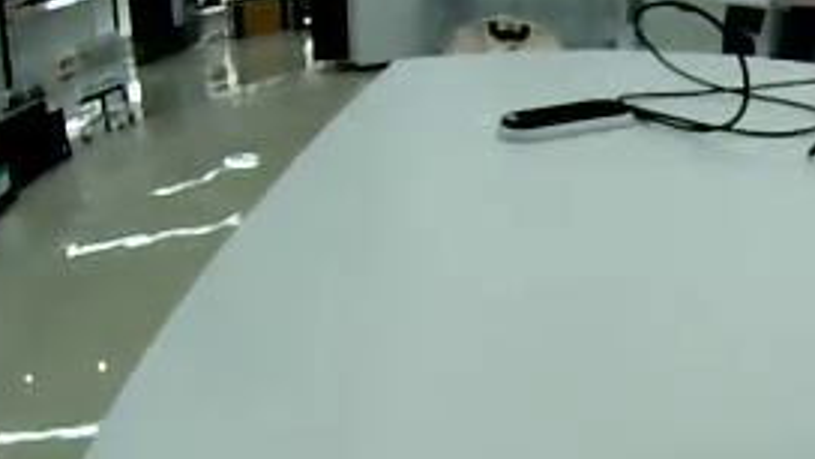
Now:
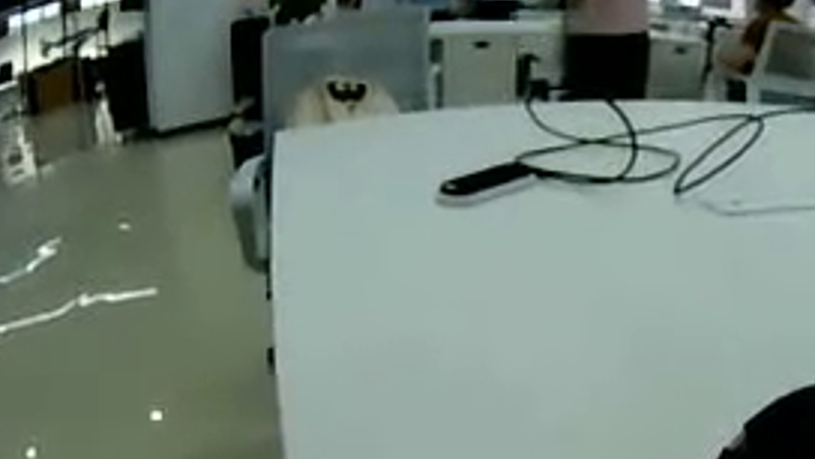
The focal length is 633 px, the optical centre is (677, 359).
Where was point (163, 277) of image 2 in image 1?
hidden
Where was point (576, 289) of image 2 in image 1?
[591, 250]
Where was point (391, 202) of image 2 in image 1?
[447, 129]
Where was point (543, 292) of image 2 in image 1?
[543, 248]
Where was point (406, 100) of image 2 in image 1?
[581, 50]
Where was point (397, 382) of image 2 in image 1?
[279, 341]
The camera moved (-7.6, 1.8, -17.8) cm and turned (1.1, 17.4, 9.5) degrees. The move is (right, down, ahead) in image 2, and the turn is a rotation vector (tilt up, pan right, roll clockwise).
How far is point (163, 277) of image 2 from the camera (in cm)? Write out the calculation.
In image 1: hidden, so can't triangulate
Depth by eye ≈ 209.6 cm
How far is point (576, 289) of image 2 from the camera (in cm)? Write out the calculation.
In image 1: (591, 250)
Lens distortion: small
Without the rotation = (591, 250) rotated by (-1.1, -17.4, -9.5) degrees = (363, 287)
Shift in x = 363 - 576 = -213 px
Pixels from centre = 363 - 677 = -314 px
Depth = (focal length * move right - pixels from centre * move ahead) / shift = (633 * (-7.6) - (-314) * (-17.8)) / (-213) = (-4810.8 - 5589.2) / (-213) = -10400 / (-213) = 48.8 cm
